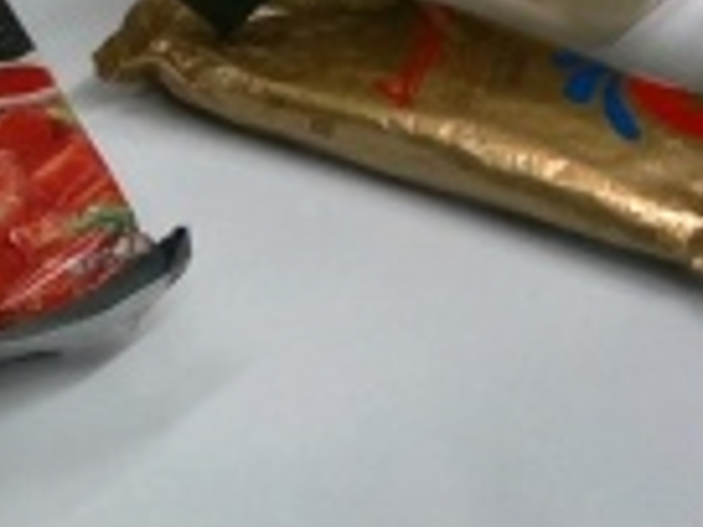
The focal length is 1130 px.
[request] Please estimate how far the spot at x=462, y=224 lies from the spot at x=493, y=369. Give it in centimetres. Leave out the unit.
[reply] 5.4
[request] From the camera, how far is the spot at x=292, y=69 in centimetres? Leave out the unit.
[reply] 31.3
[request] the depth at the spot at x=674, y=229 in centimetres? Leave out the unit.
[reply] 30.0
